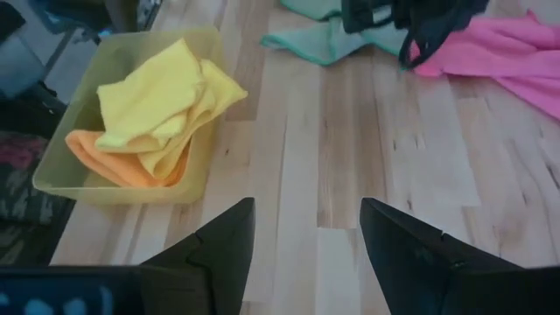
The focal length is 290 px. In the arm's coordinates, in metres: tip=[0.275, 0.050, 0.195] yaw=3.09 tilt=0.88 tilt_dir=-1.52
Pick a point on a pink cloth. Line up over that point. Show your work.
Pink cloth: pixel (504, 49)
Spot straight below the gripper: (317, 277)
Error right in the picture ≈ 0.264 m
Error up in the picture ≈ 0.275 m
Picture right, in the arm's axes = (cos(yaw), sin(yaw)) = (cos(3.09), sin(3.09)) = (-0.999, 0.052)
Picture up, in the arm's axes = (-sin(yaw), cos(yaw)) = (-0.052, -0.999)
Move = error right · picture right + error up · picture up = 0.264 · (-0.999, 0.052) + 0.275 · (-0.052, -0.999) = (-0.278, -0.261) m
Goal = tip + move = (0.275, 0.050) + (-0.278, -0.261) = (-0.003, -0.211) m
Distance to move = √((-0.278)² + (-0.261)²) = 0.381 m
Lined up before moving (within 0.02 m)? 0.381 ≥ 0.02, so no
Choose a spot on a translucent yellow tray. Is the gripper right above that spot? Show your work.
Translucent yellow tray: pixel (63, 178)
Spot straight below the gripper: (317, 277)
Error right in the picture ≈ -0.304 m
Error up in the picture ≈ 0.112 m
Picture right, in the arm's axes = (cos(yaw), sin(yaw)) = (cos(3.09), sin(3.09)) = (-0.999, 0.052)
Picture up, in the arm's axes = (-sin(yaw), cos(yaw)) = (-0.052, -0.999)
Move = error right · picture right + error up · picture up = -0.304 · (-0.999, 0.052) + 0.112 · (-0.052, -0.999) = (0.298, -0.128) m
Goal = tip + move = (0.275, 0.050) + (0.298, -0.128) = (0.573, -0.078) m
Distance to move = √(0.298² + (-0.128)²) = 0.324 m
Lined up (within 0.02 m)? 0.324 ≥ 0.02, so no
